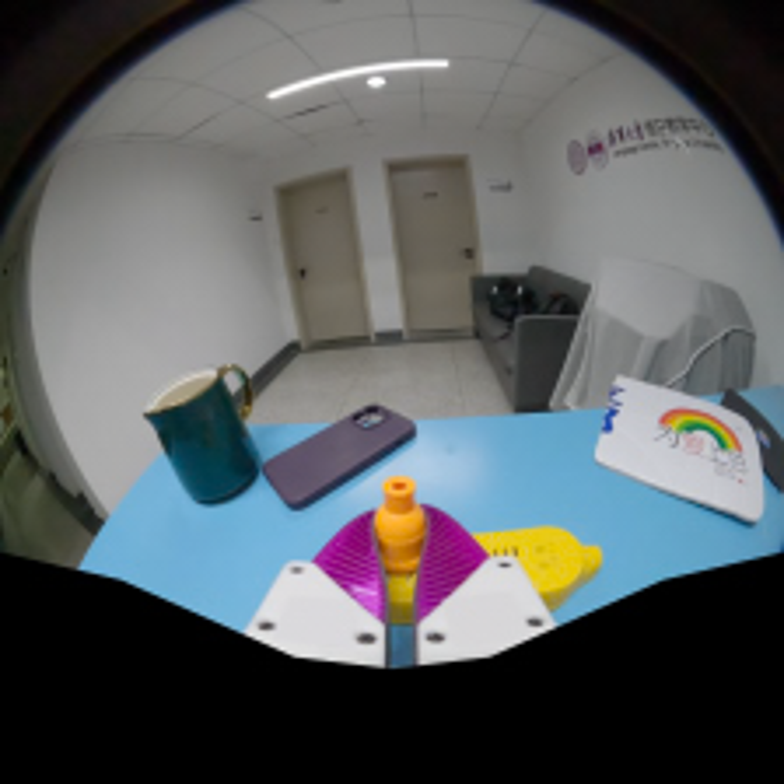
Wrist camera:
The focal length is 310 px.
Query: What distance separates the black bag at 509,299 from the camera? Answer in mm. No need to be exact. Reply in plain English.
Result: Roughly 2271 mm from the viewpoint.
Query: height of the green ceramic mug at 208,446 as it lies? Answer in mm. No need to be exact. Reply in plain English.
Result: Its top is 114 mm up.
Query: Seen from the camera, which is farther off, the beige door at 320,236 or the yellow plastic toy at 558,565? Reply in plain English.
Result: The beige door.
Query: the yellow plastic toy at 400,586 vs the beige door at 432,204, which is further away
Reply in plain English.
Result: The beige door.
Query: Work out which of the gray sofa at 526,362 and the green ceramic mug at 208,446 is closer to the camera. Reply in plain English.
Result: The green ceramic mug is in front.
